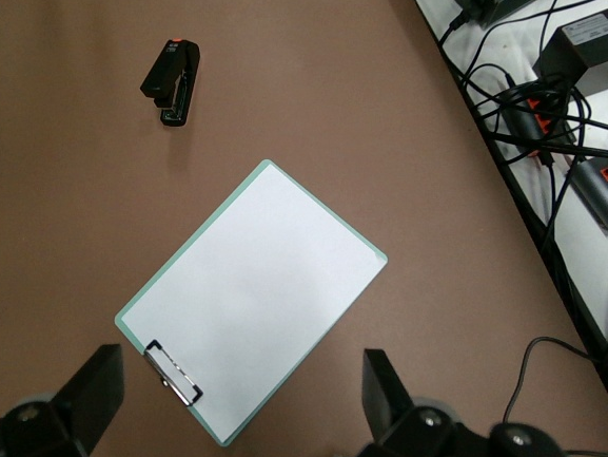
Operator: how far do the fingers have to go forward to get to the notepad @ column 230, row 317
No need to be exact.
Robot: 14 inches.
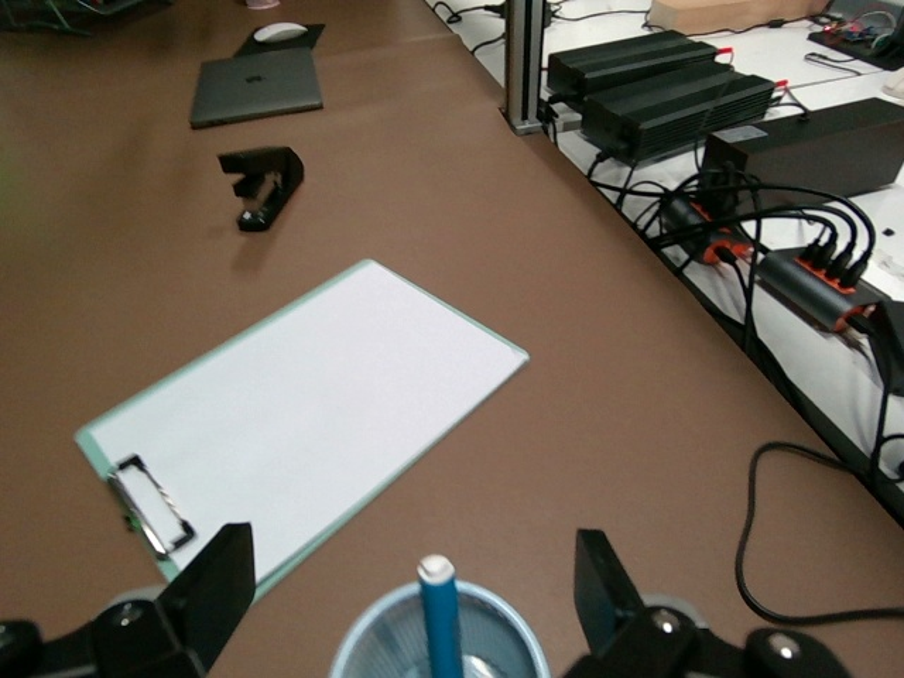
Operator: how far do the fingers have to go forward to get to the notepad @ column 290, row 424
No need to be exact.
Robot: 10 inches.
